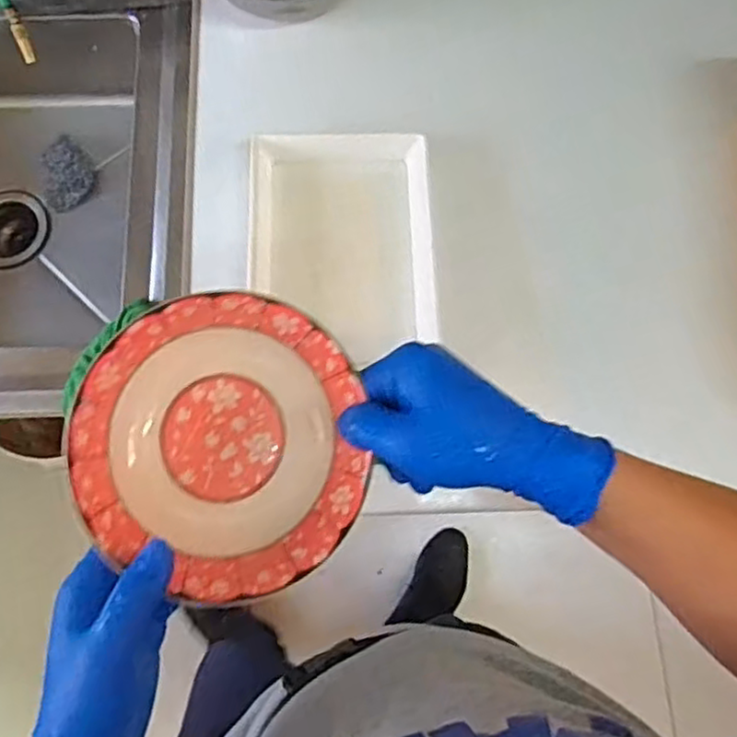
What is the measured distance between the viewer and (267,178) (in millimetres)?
635

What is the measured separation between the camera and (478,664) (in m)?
0.434

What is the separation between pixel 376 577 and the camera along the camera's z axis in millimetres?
1474

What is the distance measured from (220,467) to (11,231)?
2.448ft

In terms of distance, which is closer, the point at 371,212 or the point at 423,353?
the point at 423,353

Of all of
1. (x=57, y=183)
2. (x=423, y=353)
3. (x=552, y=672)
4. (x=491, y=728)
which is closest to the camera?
(x=491, y=728)

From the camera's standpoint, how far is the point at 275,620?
1.453m

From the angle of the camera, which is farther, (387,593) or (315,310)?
(387,593)

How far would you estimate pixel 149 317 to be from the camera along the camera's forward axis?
1.258 ft

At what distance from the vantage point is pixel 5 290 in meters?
0.898

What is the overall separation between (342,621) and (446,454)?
1.174 m

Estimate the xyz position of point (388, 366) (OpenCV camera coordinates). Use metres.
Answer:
(0.010, -0.005, 0.397)

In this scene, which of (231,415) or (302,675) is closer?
(231,415)

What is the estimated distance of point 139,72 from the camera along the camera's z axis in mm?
740

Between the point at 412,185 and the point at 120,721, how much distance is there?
1.585 ft

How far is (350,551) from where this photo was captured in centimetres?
148.7

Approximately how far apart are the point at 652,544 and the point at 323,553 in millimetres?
178

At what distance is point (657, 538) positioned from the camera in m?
0.385

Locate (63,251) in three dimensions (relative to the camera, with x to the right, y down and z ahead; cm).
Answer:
(-43.6, -17.0, 90.9)

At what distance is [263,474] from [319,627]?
1.123 metres

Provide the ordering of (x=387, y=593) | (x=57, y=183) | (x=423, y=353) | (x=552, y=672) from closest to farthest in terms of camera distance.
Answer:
(x=423, y=353), (x=552, y=672), (x=57, y=183), (x=387, y=593)

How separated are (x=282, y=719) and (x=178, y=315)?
25.4 cm

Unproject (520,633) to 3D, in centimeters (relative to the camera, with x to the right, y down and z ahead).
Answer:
(28.0, 48.5, 138.9)
